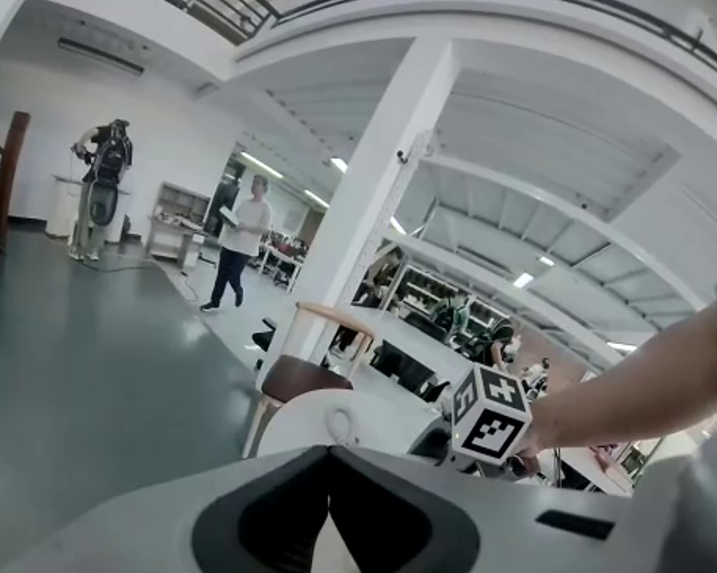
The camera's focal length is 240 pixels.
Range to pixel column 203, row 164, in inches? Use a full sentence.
The depth of pixel column 203, row 164 is 133.7 inches.
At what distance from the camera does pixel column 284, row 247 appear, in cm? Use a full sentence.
The camera is separated from pixel column 284, row 247 by 483.9 centimetres.
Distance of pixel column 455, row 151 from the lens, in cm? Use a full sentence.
From the viewpoint of this photo, pixel column 455, row 151 is 257.3 centimetres away.
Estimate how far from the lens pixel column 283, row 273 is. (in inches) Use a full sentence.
In camera coordinates, pixel column 283, row 273 has a depth of 202.0 inches.
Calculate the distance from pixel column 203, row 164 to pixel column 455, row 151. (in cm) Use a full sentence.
In the real scene, pixel column 203, row 164 and pixel column 455, row 151 are separated by 381.7 centimetres, point to point.
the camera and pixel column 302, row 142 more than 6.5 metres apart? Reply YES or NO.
NO
